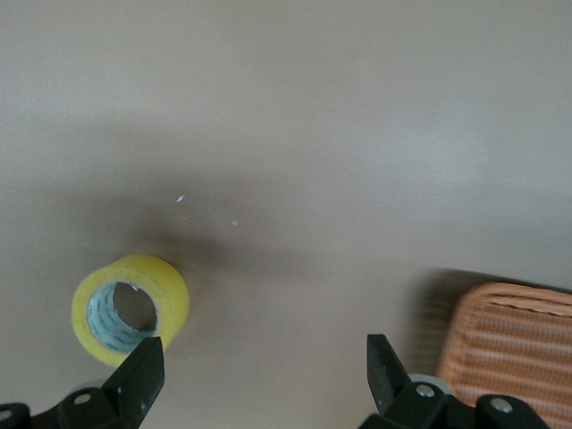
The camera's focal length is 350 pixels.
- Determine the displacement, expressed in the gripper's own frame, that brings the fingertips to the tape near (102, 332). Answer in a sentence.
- The fingertips will meet the tape near (102, 332) after a gripper-frame move of 18.2 cm to the left, 8.5 cm down and 18.9 cm forward.
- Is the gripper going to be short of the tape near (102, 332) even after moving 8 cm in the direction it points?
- yes
